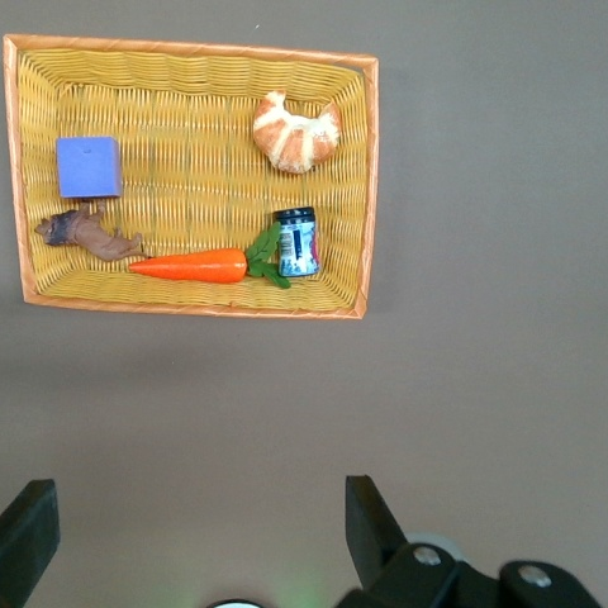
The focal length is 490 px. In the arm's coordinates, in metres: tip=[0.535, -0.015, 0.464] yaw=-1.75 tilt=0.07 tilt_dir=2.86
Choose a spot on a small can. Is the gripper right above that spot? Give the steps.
Small can: at (299, 228)
Spot straight below the gripper: (225, 290)
Gap right in the picture ≈ 0.087 m
Gap up in the picture ≈ 0.072 m
Picture right, in the arm's axes = (cos(yaw), sin(yaw)) = (cos(-1.75), sin(-1.75)) = (-0.178, -0.984)
Picture up, in the arm's axes = (-sin(yaw), cos(yaw)) = (0.984, -0.178)
Move = gap right * picture right + gap up * picture up = 0.087 * (-0.178, -0.984) + 0.072 * (0.984, -0.178) = (0.055, -0.098) m
Goal = tip + move = (0.535, -0.015) + (0.055, -0.098) = (0.590, -0.113) m
Distance to move = sqrt(0.055^2 + (-0.098)^2) = 0.112 m
Lined up (within 0.02 m)? 0.112 >= 0.02, so no
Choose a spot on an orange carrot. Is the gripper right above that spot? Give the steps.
Orange carrot: at (217, 265)
Spot straight below the gripper: (225, 290)
Gap right in the picture ≈ -0.009 m
Gap up in the picture ≈ 0.029 m
Picture right, in the arm's axes = (cos(yaw), sin(yaw)) = (cos(-1.75), sin(-1.75)) = (-0.178, -0.984)
Picture up, in the arm's axes = (-sin(yaw), cos(yaw)) = (0.984, -0.178)
Move = gap right * picture right + gap up * picture up = -0.009 * (-0.178, -0.984) + 0.029 * (0.984, -0.178) = (0.030, 0.004) m
Goal = tip + move = (0.535, -0.015) + (0.030, 0.004) = (0.565, -0.011) m
Distance to move = sqrt(0.030^2 + 0.004^2) = 0.030 m
Lined up (within 0.02 m)? 0.030 >= 0.02, so no
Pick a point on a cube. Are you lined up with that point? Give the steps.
Cube: at (88, 158)
Spot straight below the gripper: (225, 290)
Gap right in the picture ≈ -0.144 m
Gap up in the picture ≈ 0.150 m
Picture right, in the arm's axes = (cos(yaw), sin(yaw)) = (cos(-1.75), sin(-1.75)) = (-0.178, -0.984)
Picture up, in the arm's axes = (-sin(yaw), cos(yaw)) = (0.984, -0.178)
Move = gap right * picture right + gap up * picture up = -0.144 * (-0.178, -0.984) + 0.150 * (0.984, -0.178) = (0.173, 0.115) m
Goal = tip + move = (0.535, -0.015) + (0.173, 0.115) = (0.708, 0.100) m
Distance to move = sqrt(0.173^2 + 0.115^2) = 0.208 m
Lined up (within 0.02 m)? 0.208 >= 0.02, so no
